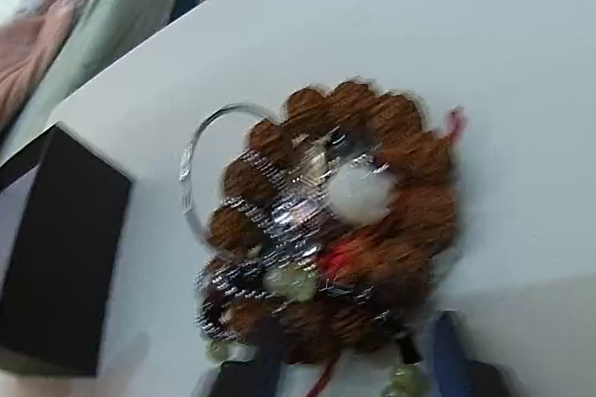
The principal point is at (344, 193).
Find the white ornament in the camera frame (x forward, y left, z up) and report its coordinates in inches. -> (5.0, 0.0, 0.2)
